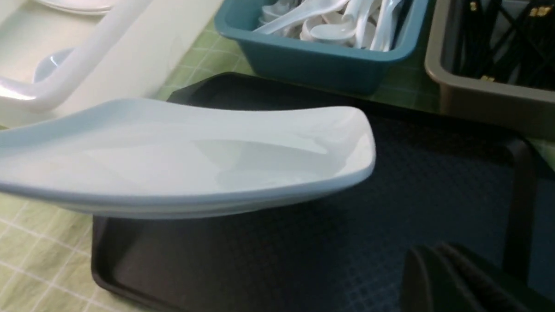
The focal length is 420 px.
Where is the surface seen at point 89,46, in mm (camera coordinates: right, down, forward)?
(-183, -106, 415)

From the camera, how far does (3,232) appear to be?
0.469 m

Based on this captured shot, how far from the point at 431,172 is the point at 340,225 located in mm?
119

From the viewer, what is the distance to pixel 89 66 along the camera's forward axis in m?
0.410

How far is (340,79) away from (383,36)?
0.071 meters

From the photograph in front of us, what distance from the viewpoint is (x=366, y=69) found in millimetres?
472

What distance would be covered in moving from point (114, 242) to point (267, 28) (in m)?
0.307

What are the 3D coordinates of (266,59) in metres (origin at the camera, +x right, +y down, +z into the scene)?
(-0.013, -0.117, 0.513)

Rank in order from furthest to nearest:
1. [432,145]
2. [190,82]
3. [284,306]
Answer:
[190,82]
[432,145]
[284,306]

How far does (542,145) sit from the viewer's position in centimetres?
46.0

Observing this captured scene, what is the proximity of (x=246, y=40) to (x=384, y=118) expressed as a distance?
0.610 feet

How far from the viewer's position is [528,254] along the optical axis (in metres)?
0.372

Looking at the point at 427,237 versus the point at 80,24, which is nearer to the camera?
the point at 427,237

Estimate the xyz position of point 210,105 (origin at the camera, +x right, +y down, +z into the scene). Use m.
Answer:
(-0.086, -0.065, 0.544)

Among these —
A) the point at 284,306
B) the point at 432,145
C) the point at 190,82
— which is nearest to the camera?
the point at 284,306

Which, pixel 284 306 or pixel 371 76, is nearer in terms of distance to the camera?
pixel 284 306

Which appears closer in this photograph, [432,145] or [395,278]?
[395,278]

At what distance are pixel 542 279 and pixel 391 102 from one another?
0.829 feet

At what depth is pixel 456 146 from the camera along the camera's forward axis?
18.53 inches

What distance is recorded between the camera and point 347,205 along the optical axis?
443mm

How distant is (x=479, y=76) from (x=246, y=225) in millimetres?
325

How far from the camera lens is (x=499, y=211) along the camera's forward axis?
0.422 m

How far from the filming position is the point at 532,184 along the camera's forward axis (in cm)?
41.2
